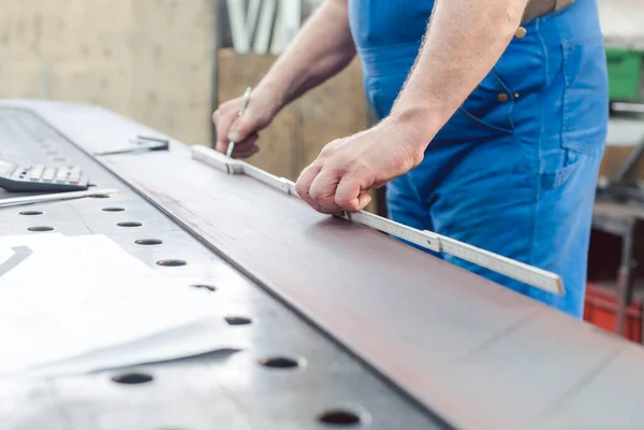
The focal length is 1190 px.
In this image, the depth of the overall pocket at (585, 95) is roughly 1.453 meters.
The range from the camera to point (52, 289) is 0.972 meters.
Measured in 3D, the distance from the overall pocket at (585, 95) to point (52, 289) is 0.753 meters.
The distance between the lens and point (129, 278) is 0.996 meters.
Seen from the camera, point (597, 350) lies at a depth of 0.890 meters.
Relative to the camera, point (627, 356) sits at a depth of 0.883 meters.
